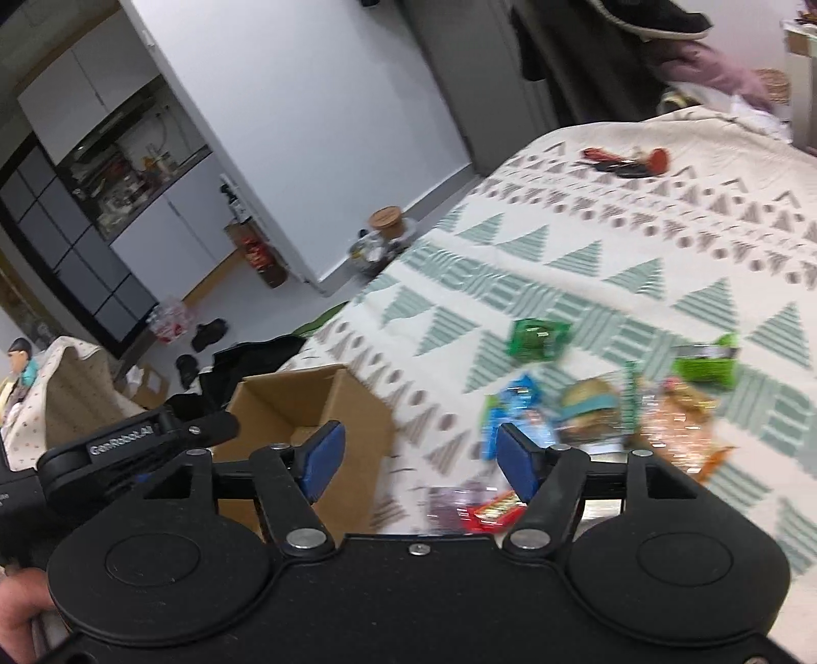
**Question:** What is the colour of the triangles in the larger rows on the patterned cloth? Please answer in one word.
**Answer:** Green

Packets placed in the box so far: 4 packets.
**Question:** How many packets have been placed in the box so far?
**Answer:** So far, 4 packets have been placed in the box.

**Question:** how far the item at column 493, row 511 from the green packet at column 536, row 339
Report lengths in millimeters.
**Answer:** 162 millimeters.

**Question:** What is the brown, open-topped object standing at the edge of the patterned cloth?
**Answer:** It is a cardboard box.

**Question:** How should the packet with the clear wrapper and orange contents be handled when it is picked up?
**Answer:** Grip it gently to avoid crushing it.

